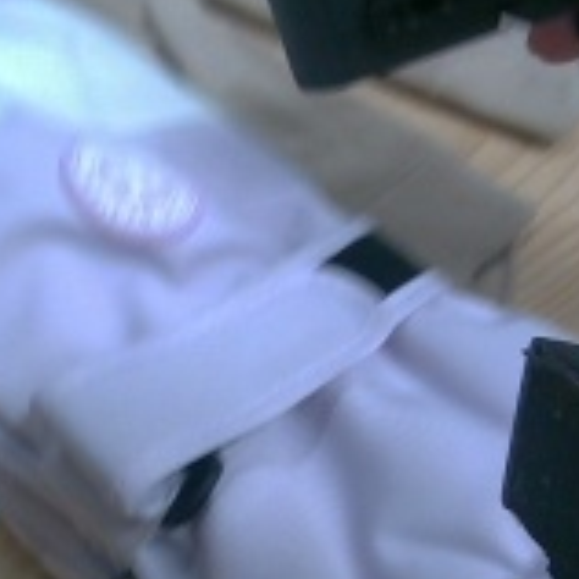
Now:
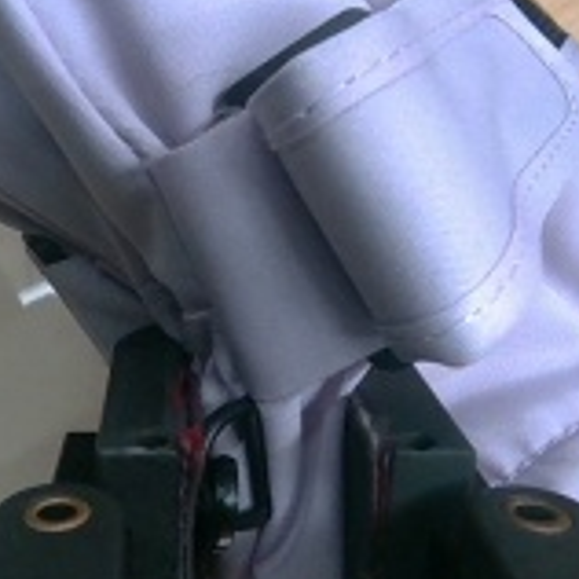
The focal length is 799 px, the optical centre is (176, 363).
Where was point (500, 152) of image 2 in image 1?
moved
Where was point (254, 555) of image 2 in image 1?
moved
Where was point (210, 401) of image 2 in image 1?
moved
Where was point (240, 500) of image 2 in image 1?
moved
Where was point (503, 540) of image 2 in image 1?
on the gripper
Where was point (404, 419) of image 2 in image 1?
on the gripper
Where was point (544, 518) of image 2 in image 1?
on the gripper
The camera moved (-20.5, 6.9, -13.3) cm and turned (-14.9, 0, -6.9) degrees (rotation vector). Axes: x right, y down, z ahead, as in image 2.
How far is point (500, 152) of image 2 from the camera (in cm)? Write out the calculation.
Same point in image 1: it moved, so can't triangulate
Depth by eye ≈ 8.0 cm
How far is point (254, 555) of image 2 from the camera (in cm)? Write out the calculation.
Same point in image 1: it moved, so can't triangulate
Depth by eye ≈ 8.8 cm
